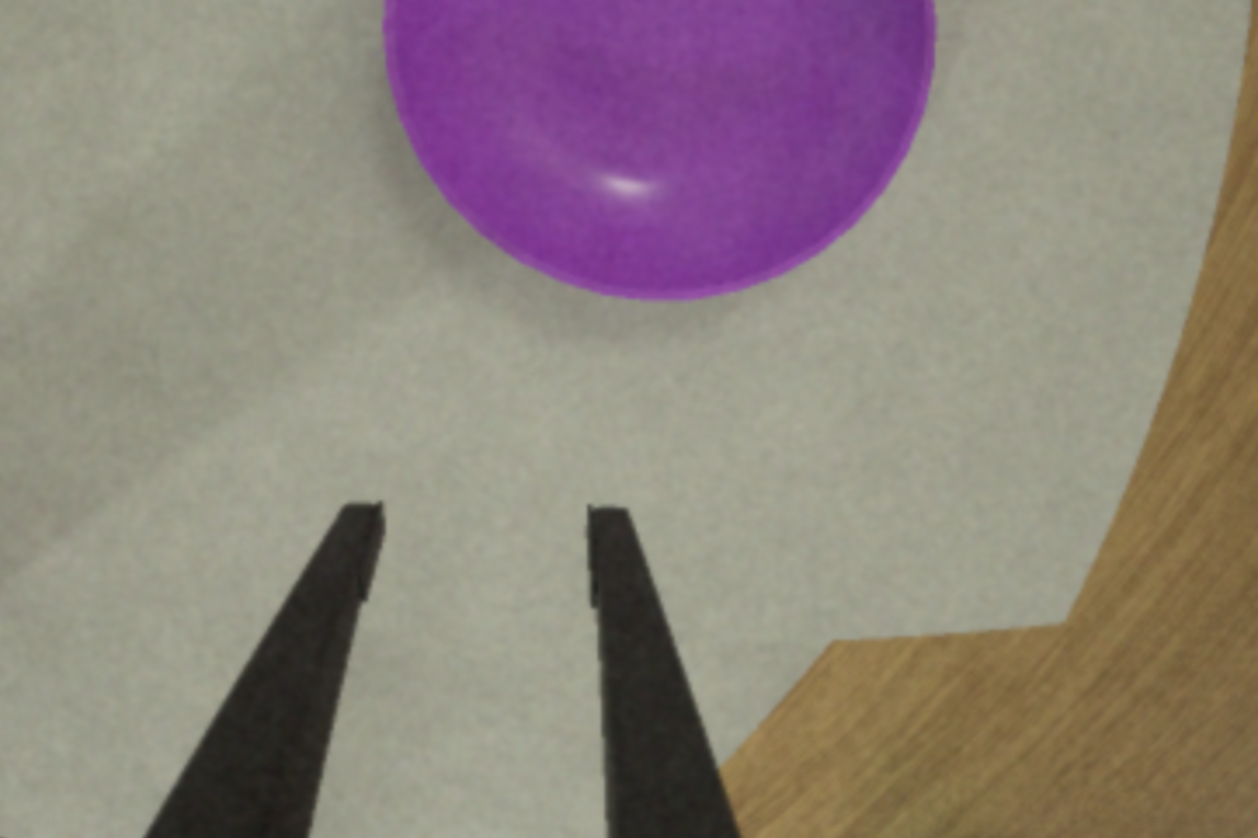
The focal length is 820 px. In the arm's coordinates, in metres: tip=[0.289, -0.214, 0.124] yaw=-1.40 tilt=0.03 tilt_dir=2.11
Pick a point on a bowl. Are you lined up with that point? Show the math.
Bowl: pixel (658, 29)
Going straight down, the gripper lands at: (529, 237)
Error right in the picture ≈ 0.038 m
Error up in the picture ≈ 0.066 m
Picture right, in the arm's axes = (cos(yaw), sin(yaw)) = (cos(-1.40), sin(-1.40)) = (0.170, -0.985)
Picture up, in the arm's axes = (-sin(yaw), cos(yaw)) = (0.985, 0.170)
Move = error right × picture right + error up × picture up = 0.038 × (0.170, -0.985) + 0.066 × (0.985, 0.170) = (0.071, -0.026) m
New position = tip + move = (0.289, -0.214) + (0.071, -0.026) = (0.360, -0.240) m
Length of the move = √(0.071² + (-0.026)²) = 0.076 m
Lined up (within 0.02 m)? 0.076 ≥ 0.02, so no
